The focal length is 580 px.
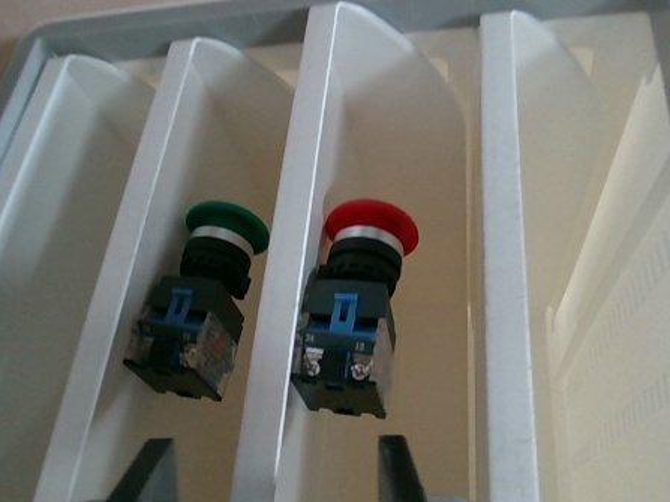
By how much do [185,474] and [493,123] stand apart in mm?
182

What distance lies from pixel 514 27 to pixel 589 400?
24.0 centimetres

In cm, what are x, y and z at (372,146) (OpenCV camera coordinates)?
(1.8, -5.1, 28.3)

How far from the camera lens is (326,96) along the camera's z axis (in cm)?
21.9

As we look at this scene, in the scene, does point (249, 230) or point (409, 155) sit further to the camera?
point (409, 155)

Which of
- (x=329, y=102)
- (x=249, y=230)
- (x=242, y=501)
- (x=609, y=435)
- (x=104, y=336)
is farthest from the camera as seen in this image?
(x=609, y=435)

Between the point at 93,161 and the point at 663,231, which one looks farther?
the point at 93,161

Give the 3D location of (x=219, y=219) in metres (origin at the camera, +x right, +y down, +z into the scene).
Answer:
(-0.049, -0.013, 0.244)

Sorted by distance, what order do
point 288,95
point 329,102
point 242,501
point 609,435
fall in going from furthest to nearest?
point 609,435 → point 288,95 → point 329,102 → point 242,501

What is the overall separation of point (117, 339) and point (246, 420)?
6.3 cm

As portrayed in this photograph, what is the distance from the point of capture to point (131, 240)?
8.34 inches

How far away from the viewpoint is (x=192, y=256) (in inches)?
9.31

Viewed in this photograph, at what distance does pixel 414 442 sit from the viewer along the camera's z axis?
419 millimetres

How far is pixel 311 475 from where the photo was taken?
19.4 centimetres

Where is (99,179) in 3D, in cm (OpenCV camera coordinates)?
(-12.1, -3.7, 29.3)

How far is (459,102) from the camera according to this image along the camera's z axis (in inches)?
10.49

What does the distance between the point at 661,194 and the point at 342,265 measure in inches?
5.18

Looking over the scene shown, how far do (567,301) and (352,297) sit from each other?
26.8 centimetres

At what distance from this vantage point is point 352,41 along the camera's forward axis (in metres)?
0.24

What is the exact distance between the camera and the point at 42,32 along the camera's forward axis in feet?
0.88

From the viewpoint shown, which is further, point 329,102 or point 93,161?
point 93,161

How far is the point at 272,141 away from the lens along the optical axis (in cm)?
29.5

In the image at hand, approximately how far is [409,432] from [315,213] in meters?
0.27
